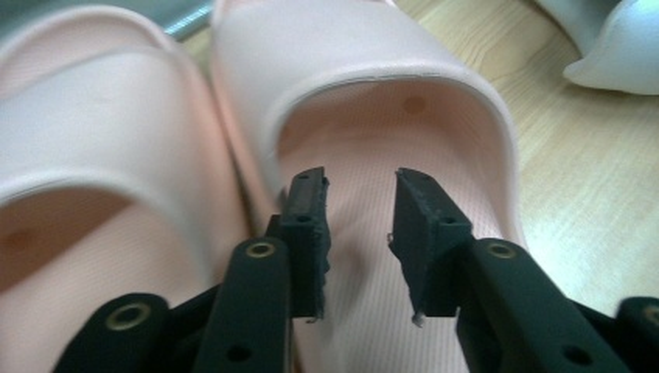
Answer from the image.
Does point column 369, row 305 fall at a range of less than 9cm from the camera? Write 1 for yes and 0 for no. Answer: 0
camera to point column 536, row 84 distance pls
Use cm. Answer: ~19.5cm
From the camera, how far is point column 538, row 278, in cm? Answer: ~6.3cm
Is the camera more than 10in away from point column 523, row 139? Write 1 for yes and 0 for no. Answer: 0
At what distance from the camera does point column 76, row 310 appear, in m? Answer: ~0.142m
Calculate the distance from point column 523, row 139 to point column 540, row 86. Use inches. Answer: ~1.6in
